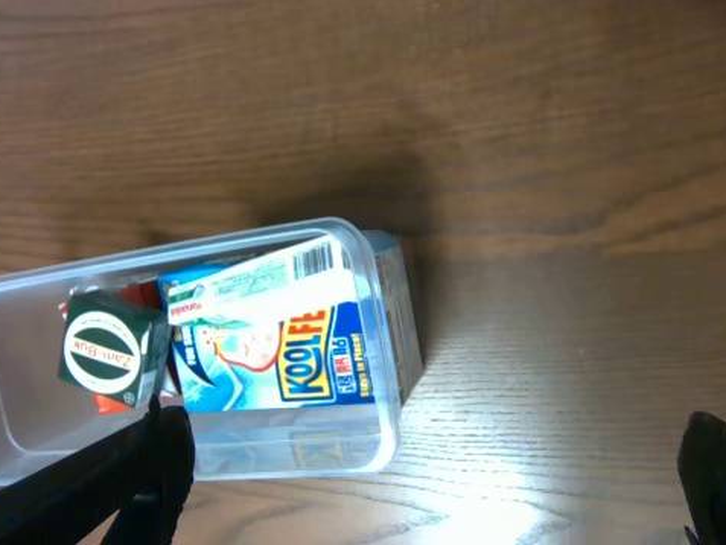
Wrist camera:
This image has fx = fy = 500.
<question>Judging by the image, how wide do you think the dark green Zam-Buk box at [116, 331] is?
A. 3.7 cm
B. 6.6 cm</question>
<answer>B.</answer>
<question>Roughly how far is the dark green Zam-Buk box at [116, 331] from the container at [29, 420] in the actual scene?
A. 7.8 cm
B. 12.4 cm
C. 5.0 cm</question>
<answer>B.</answer>
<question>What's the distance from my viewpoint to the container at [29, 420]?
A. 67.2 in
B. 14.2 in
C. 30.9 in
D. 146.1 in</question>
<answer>B.</answer>
